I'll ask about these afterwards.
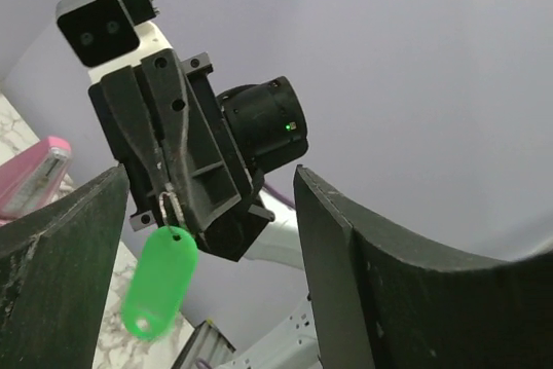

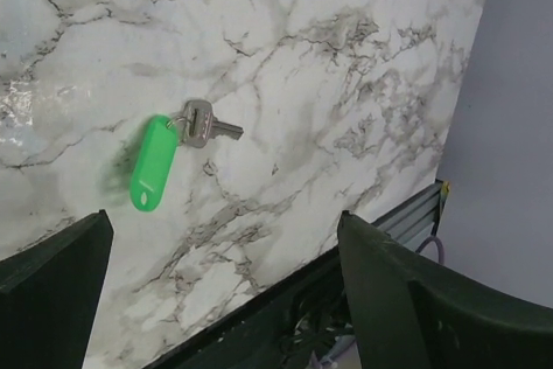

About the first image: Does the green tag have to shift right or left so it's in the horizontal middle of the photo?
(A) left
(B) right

B

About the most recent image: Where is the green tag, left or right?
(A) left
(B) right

A

